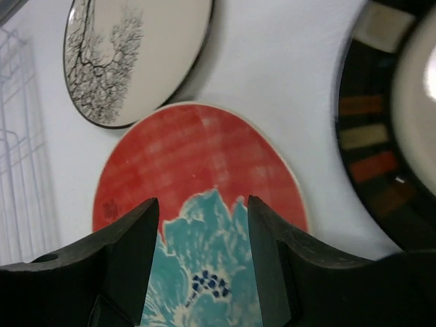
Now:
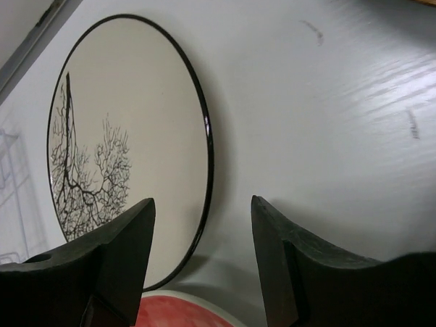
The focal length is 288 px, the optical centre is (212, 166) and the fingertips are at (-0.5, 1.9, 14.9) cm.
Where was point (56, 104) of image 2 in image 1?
out of view
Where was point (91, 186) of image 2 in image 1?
[102, 61]
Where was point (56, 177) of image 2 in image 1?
[70, 57]
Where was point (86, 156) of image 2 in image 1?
[101, 37]
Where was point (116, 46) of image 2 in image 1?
out of view
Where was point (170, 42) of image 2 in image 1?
out of view
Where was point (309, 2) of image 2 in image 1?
out of view
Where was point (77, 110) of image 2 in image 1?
out of view
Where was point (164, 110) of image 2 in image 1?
out of view
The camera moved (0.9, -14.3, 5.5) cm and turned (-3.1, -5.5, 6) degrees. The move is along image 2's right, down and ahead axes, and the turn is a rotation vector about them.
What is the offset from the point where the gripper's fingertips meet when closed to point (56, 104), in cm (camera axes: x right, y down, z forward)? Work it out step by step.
Same point in image 1: out of view, so can't triangulate
Depth by eye ≈ 28.0 cm
Right of the camera ≈ -15.5 cm
Down from the camera ≈ -6.1 cm
From the fingertips = (right, down, depth) − fingertips = (-15.5, -6.1, 28.0) − (-0.5, 1.9, 14.9) = (-15.0, -8.0, 13.1) cm
Would closing now pinch that exact spot? no
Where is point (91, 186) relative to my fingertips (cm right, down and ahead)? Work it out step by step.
Same point in image 1: (102, 61)
Lens distortion: small
Without the rotation = (102, 61) rotated by (3.1, 5.5, -6) degrees = (120, 57)
Shift in y = 57 − 186 = -129 px
Pixels from centre = 57 − 166 = -109 px
Depth = (focal length × move down − pixels from centre × move ahead) / shift = (288 × (-14.3) − (-109) × 5.5) / (-129) = (-4118.4 − (-599.5)) / (-129) = -3518.9 / (-129) = 27.3 cm
Right of the camera = (x − centre x) × depth / focal length = (91 − 212) × 27.3 / 288 = -11.5 cm
Down from the camera = (y − centre y) × depth / focal length = (186 − 166) × 27.3 / 288 = 1.9 cm
From the fingertips = (right, down, depth) − fingertips = (-11.5, 1.9, 27.3) − (-0.5, 1.9, 14.9) = (-11.0, 0.0, 12.4) cm
Would closing now pinch that exact spot? no
